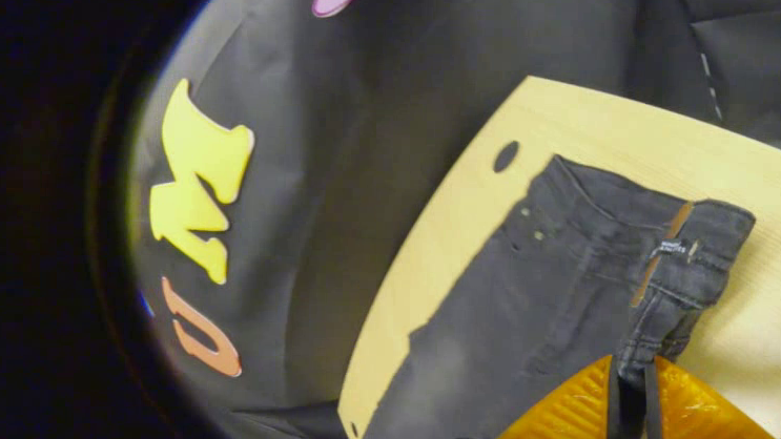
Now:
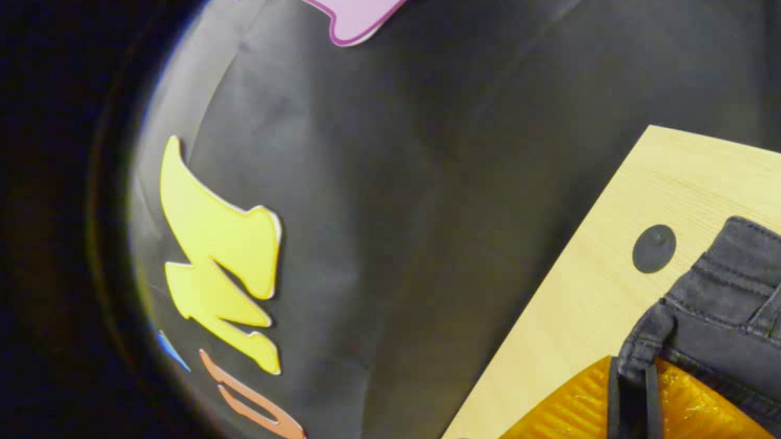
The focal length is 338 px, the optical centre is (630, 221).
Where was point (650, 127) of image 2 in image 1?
[529, 77]
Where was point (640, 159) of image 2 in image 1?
[519, 100]
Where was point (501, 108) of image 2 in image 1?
[418, 60]
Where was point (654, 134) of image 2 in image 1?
[532, 83]
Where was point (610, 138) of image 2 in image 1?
[494, 85]
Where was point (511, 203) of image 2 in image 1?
[415, 128]
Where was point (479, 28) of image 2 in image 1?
[412, 5]
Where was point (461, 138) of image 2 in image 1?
[388, 80]
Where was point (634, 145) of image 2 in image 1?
[514, 89]
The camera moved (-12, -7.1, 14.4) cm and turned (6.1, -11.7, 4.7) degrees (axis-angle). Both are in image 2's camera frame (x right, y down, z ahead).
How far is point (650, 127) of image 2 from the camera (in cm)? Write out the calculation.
In image 1: (529, 77)
Lens distortion: too large to triangulate
Depth ~ 46.4 cm
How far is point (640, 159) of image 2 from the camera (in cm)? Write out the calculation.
In image 1: (519, 100)
Lens distortion: too large to triangulate
Depth ~ 44.2 cm
